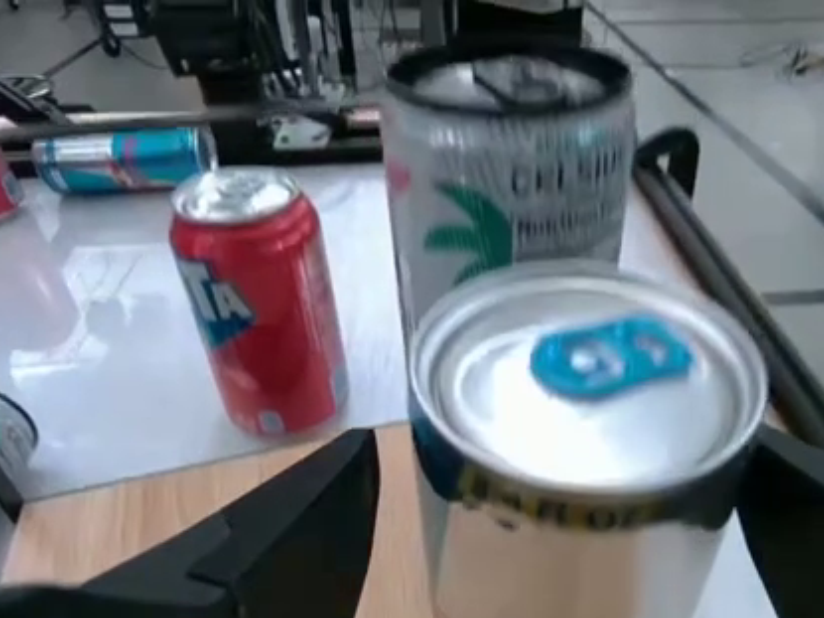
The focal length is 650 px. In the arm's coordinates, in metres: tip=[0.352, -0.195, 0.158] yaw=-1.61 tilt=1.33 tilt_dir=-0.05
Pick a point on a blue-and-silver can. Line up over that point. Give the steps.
Blue-and-silver can: pixel (584, 477)
Spot straight below the gripper: (550, 466)
Error right in the image ≈ 0.001 m
Error up in the image ≈ -0.022 m
Image right, in the arm's axes = (cos(yaw), sin(yaw)) = (cos(-1.61), sin(-1.61)) = (-0.039, -0.999)
Image up, in the arm's axes = (-sin(yaw), cos(yaw)) = (0.999, -0.039)
Move = error right * image right + error up * image up = 0.001 * (-0.039, -0.999) + (-0.022) * (0.999, -0.039) = (-0.022, 0.000) m
Target = tip + move = (0.352, -0.195) + (-0.022, 0.000) = (0.330, -0.195) m
Distance to move = sqrt((-0.022)^2 + 0.000^2) = 0.022 m
Lined up to begin with (within 0.02 m)? 0.022 >= 0.02, so no
